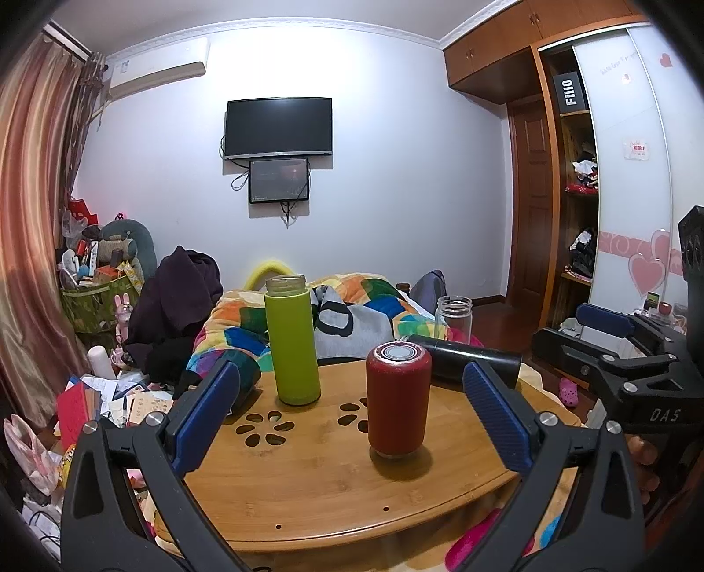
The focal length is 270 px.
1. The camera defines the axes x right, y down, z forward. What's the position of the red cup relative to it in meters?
[0.041, 0.104, 0.219]
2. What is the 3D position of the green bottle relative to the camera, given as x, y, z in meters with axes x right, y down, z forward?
[-0.076, 0.071, 0.340]
